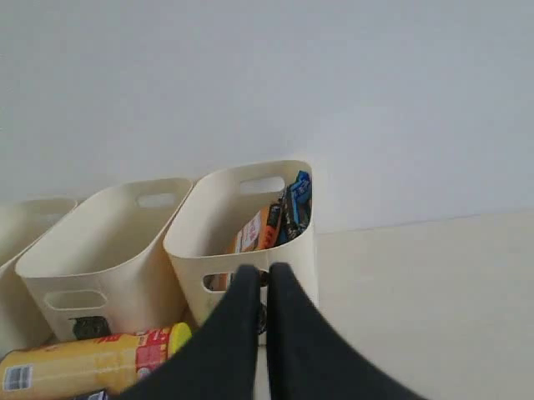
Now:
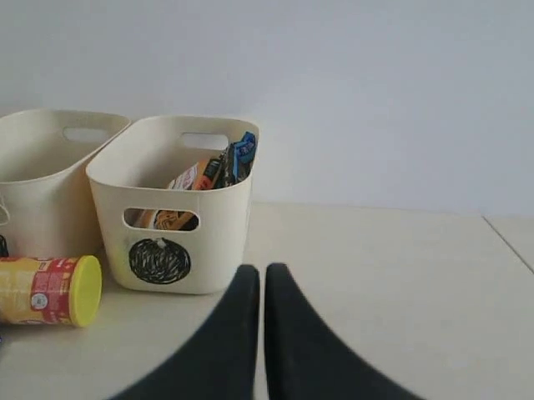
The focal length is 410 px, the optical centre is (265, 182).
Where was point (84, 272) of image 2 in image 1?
[178, 340]
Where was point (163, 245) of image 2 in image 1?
hidden
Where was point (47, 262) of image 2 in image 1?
[145, 336]
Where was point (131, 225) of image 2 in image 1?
[211, 289]
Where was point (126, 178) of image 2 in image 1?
[199, 240]
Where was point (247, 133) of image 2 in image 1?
[300, 172]
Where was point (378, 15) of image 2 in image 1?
[408, 33]
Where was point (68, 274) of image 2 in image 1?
[165, 345]
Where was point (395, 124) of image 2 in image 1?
[450, 133]
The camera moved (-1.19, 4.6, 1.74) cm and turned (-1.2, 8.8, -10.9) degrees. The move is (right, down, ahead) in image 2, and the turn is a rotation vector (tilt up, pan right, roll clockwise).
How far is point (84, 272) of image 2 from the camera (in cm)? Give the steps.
Same point in image 1: (178, 340)
Lens distortion: small
Corrected for the turn = (178, 340) rotated by (1.2, -8.8, 10.9) degrees = (81, 312)
Shift in y = 312 − 272 = 40 px
Pixels from centre = 312 − 182 = 130 px
Depth = (focal length × move down − pixels from centre × move ahead) ÷ shift = (410 × 4.6 − 130 × 1.74) ÷ 40 = (1886 − 226.2) ÷ 40 = 1659.8 ÷ 40 = 41.5 cm
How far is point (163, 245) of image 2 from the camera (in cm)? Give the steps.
Same point in image 1: hidden, so can't triangulate
Estimated depth ≈ 44.1 cm
